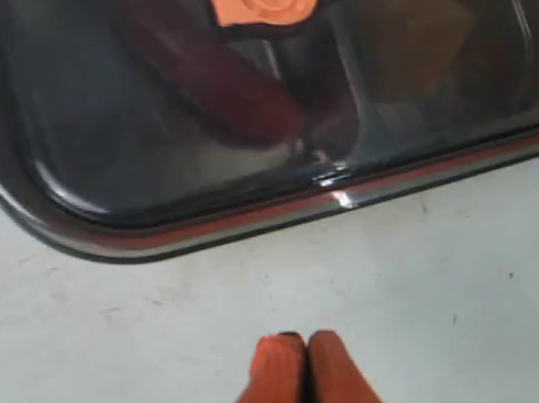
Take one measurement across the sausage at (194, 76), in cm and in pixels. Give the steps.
Physical size ≈ 2.8 cm
Edges: (179, 95), (221, 43)
Size in the image = √((221 - 179)² + (95 - 43)²) = 67 px
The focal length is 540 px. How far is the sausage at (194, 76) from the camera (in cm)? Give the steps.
Distance from the camera = focal length × physical size / size in the image = 540 × 2.8 / 67 = 22.6 cm
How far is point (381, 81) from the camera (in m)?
0.218
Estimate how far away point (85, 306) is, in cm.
21.6
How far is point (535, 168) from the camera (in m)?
0.291
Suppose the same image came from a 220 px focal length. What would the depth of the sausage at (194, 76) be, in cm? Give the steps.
Distance from the camera = focal length × physical size / size in the image = 220 × 2.8 / 67 = 9.2 cm
